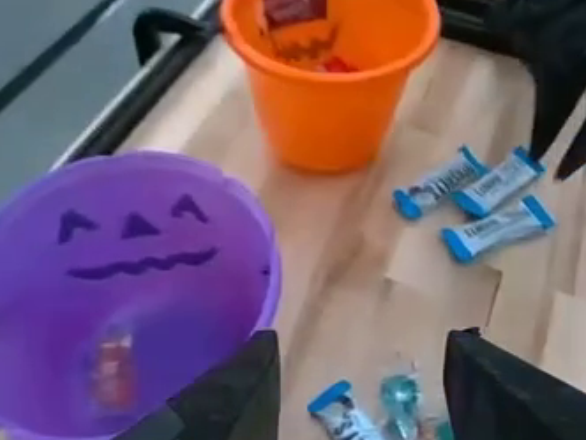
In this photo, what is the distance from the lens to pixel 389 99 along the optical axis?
444 millimetres

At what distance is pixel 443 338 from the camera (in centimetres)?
42.4

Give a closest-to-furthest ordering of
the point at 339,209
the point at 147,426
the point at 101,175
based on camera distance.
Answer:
1. the point at 147,426
2. the point at 101,175
3. the point at 339,209

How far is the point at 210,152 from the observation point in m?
0.538

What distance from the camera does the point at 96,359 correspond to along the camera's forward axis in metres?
0.402

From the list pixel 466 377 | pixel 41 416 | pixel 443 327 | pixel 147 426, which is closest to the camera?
pixel 147 426

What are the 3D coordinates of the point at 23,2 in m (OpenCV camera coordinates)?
(-0.977, -0.786, 2.147)

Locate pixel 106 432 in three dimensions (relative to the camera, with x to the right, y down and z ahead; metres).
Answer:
(-0.121, 0.138, 0.367)

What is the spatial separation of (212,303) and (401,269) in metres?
0.154

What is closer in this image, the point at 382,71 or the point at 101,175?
the point at 101,175

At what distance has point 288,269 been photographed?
461 millimetres

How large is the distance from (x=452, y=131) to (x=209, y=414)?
526mm

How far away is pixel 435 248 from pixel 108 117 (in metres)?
0.320

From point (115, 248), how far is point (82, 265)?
25 mm

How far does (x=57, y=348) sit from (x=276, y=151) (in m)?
0.245

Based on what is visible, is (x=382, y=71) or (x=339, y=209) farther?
(x=339, y=209)

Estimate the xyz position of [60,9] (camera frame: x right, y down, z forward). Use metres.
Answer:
(-0.835, -0.754, 2.125)

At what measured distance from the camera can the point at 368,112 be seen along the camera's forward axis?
44.3 cm

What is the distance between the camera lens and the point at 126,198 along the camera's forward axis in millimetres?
375

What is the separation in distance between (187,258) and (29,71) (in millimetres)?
1767

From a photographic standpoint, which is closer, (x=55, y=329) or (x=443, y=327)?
(x=55, y=329)

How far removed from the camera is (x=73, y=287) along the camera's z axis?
39.4 cm

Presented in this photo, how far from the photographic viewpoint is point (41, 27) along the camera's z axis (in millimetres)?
2060
